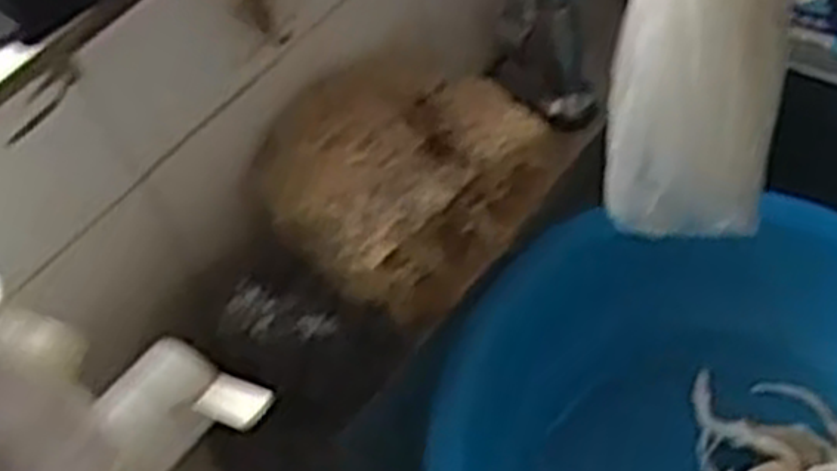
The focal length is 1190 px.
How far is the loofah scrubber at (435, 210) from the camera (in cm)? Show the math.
Endpoints: (286, 106), (509, 251)
True size ≈ 14.2 cm
Size in the image = √((509 − 286)² + (251 − 106)²) = 266 px
Distance from the camera = focal length × true size ÷ size in the image = 1190 × 14.2 ÷ 266 = 63.5 cm
